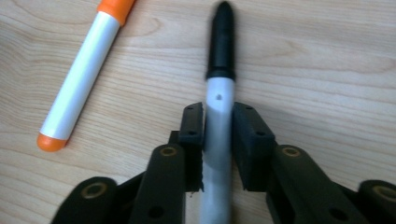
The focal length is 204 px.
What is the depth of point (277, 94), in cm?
11.2
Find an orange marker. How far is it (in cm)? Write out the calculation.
Position in the image: (84, 79)
Edges: (71, 66), (95, 78)
Apparent span = √((95 - 71)² + (78 - 66)²) = 27 px
Actual span ≈ 1.6 cm
Distance = focal length × actual span / apparent span = 204 × 1.6 / 27 = 12.1 cm
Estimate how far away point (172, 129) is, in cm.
11.8
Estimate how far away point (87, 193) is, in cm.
5.7
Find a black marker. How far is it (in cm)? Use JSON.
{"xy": [219, 116], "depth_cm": 9.0}
